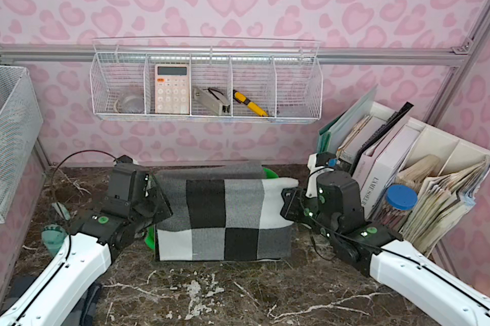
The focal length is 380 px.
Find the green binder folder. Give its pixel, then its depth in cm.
(335, 131), 86.0 cm
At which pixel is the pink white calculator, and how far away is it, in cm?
(167, 99), 97.0 cm
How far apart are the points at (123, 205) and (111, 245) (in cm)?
8.2
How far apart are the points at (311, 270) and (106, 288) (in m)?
0.53
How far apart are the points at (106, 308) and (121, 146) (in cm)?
53.5
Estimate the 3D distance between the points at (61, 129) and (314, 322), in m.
0.91
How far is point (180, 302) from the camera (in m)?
0.94
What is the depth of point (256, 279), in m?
0.97
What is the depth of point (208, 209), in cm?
83.9
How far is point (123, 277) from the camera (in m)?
0.98
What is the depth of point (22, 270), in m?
1.00
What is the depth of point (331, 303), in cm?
92.9
